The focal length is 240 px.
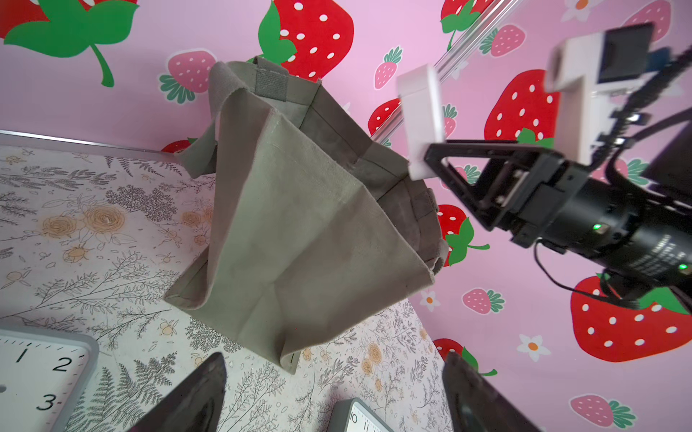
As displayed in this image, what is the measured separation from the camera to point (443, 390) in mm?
582

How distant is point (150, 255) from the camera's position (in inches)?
13.27

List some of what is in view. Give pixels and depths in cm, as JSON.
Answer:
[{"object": "alarm clock", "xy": [421, 123], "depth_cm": 21.1}]

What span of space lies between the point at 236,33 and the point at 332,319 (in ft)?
1.34

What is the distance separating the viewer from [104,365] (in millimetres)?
255

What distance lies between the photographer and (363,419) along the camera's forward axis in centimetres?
37.5

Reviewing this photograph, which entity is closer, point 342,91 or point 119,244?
point 119,244

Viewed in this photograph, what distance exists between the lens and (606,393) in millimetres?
534

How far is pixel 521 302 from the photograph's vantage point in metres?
0.60

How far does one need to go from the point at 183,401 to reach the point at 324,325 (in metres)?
0.24

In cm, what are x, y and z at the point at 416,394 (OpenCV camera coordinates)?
(16.6, 34.3, 51.6)

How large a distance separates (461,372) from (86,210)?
0.45m

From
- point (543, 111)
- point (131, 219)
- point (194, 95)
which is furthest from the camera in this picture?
point (543, 111)

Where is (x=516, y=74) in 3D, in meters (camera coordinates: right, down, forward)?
(0.433, -0.338, 0.588)

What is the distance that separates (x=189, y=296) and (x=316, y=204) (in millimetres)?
233

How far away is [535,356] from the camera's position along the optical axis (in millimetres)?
601

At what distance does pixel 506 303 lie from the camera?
0.62 m
